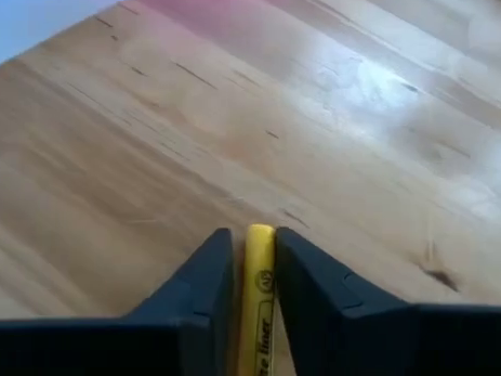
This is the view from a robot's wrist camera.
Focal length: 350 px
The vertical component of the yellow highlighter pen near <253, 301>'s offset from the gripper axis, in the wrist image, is 0.3 in down.
